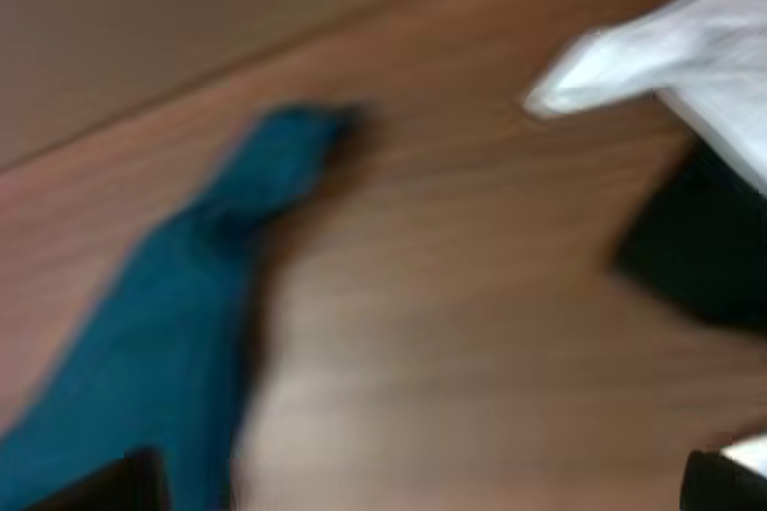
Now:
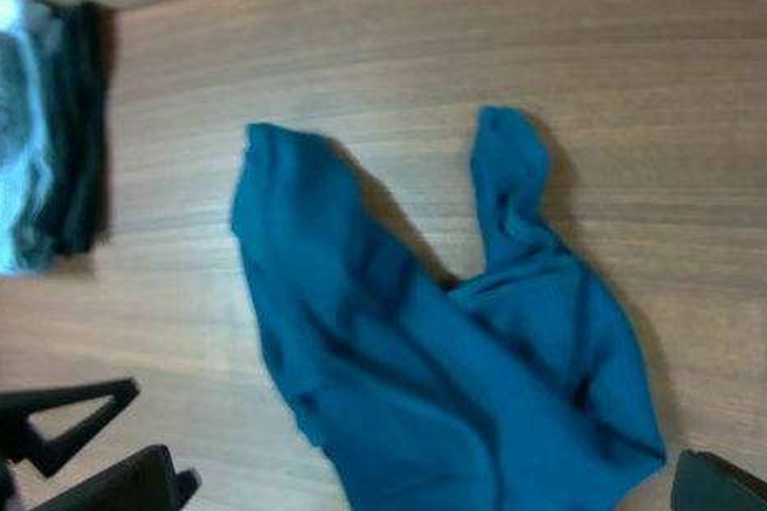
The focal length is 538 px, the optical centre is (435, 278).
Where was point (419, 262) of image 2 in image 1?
hidden
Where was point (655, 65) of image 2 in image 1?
[360, 218]
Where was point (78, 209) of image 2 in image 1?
out of view
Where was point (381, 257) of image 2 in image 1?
hidden
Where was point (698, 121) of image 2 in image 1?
[417, 276]
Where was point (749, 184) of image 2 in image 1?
[486, 343]
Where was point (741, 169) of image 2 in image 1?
[473, 326]
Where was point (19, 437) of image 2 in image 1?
out of view
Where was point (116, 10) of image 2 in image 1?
out of view
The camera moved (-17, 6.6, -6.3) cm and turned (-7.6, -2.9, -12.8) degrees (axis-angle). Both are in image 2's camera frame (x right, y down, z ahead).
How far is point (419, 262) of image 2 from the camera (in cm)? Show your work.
Match in image 1: hidden, so can't triangulate
Depth: about 42.9 cm
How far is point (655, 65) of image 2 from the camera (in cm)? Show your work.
Match in image 1: (360, 218)
Lens distortion: small
Without the rotation = (360, 218) rotated by (7.6, 2.9, 12.8) degrees = (409, 133)
Disparity in x = 409 - 655 = -246 px
Pixels from centre = 409 - 435 = -26 px
Depth = (focal length * move right - pixels from centre * move ahead) / disparity = (538 * (-17) - (-26) * (-6.3)) / (-246) = (-9146 - 163.8) / (-246) = -9309.8 / (-246) = 37.8 cm
